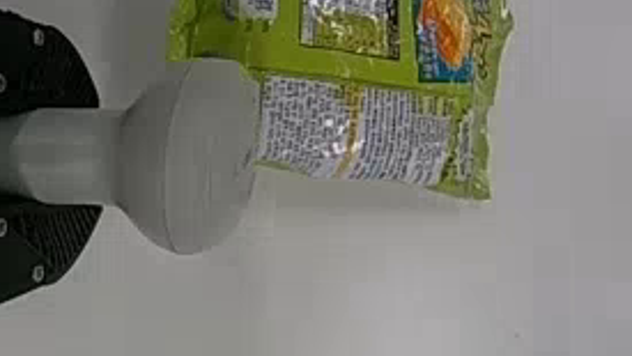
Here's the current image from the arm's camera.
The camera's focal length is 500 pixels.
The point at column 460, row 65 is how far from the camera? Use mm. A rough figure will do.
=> 321 mm
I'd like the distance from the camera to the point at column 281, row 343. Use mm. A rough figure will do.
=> 323 mm
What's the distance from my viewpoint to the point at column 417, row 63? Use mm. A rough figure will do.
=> 300 mm
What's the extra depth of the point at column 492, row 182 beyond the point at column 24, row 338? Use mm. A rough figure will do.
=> 145 mm
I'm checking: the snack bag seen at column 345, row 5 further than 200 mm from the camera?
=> Yes
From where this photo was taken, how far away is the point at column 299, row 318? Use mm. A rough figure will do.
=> 329 mm
